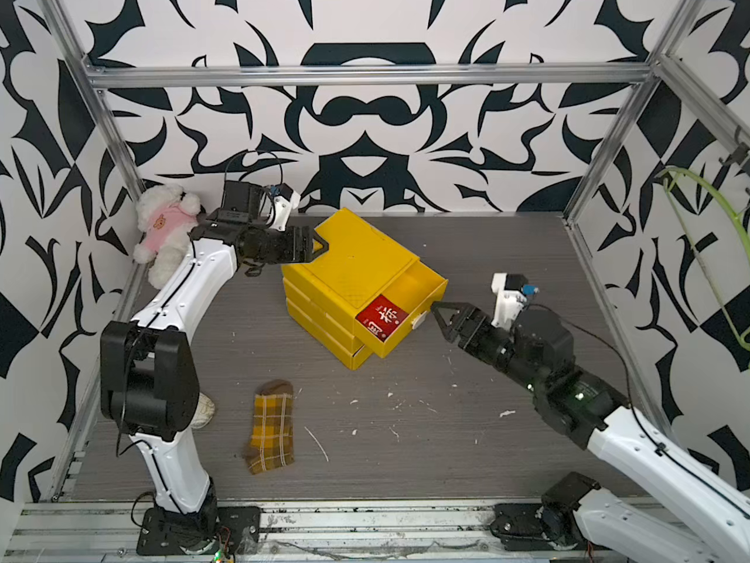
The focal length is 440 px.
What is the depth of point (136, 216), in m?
1.12
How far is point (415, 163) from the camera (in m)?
1.15
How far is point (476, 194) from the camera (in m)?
1.23
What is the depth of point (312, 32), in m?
0.89
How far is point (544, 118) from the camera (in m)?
1.05
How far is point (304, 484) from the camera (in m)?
0.81
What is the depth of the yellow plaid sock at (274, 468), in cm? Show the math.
Edge pixels: (253, 475), (294, 461)
Physical span ≈ 7.7 cm
Span in pixels = √((294 − 253)² + (475 − 461)²) = 43 px
Depth = focal length × physical span ÷ span in pixels = 440 × 7.7 ÷ 43 = 78.8 cm
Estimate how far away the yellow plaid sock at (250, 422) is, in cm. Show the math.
Edge pixels: (245, 457), (255, 387)
Physical span ≈ 13.1 cm
Span in pixels = √((255 − 245)² + (457 − 387)²) = 71 px
Depth = focal length × physical span ÷ span in pixels = 440 × 13.1 ÷ 71 = 81.2 cm
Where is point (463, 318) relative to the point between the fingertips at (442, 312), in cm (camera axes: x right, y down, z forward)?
1.2, -0.1, -9.5
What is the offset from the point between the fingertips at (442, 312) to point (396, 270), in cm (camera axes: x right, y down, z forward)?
-6.9, -7.1, 7.2
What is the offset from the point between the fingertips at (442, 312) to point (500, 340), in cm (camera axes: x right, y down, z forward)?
6.1, 2.8, -11.2
